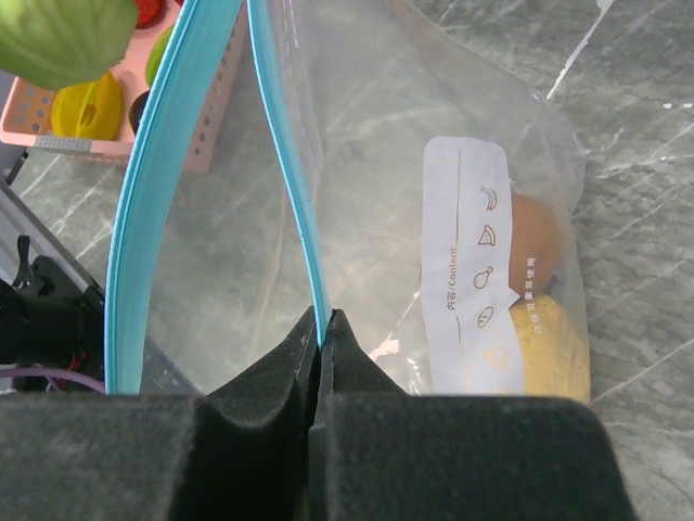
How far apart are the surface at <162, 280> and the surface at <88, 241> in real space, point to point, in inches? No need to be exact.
5 inches
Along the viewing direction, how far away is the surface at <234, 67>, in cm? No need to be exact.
45 centimeters
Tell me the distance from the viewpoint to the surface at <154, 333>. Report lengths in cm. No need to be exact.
43 centimeters
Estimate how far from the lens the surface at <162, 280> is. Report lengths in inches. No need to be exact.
17 inches
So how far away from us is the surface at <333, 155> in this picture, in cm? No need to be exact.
39 centimeters
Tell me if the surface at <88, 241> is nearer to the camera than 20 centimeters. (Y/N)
N
